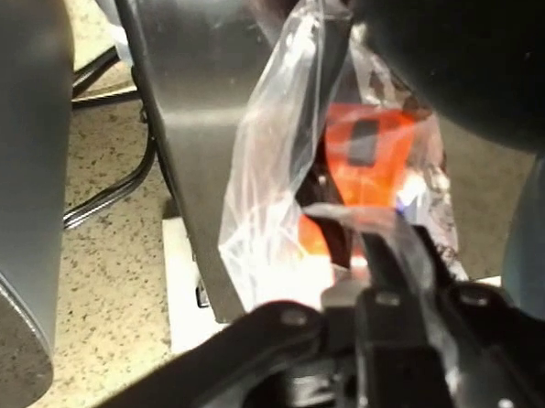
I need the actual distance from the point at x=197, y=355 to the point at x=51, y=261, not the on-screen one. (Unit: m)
about 0.323 m

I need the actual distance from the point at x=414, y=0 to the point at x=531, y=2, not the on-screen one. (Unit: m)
about 0.047 m

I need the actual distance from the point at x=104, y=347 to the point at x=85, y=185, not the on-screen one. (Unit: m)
about 0.157 m

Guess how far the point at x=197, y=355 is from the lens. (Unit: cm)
about 10.9 cm

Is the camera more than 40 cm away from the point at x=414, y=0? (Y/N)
N

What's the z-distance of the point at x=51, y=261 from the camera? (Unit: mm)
about 407 mm

